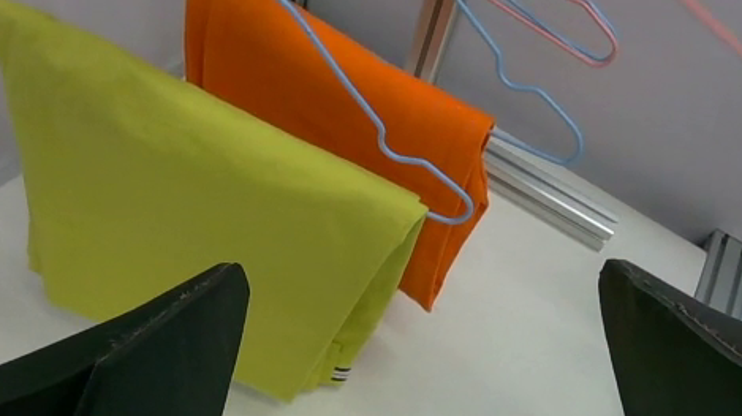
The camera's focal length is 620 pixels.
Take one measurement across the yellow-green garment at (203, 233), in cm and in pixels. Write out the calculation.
True size ≈ 30.1 cm
Endpoints: (17, 141), (378, 320)
Apparent size = √((378 − 17)² + (320 − 141)²) = 403 px
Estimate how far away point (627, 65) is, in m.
0.787
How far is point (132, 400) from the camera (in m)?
0.093
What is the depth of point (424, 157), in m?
0.466
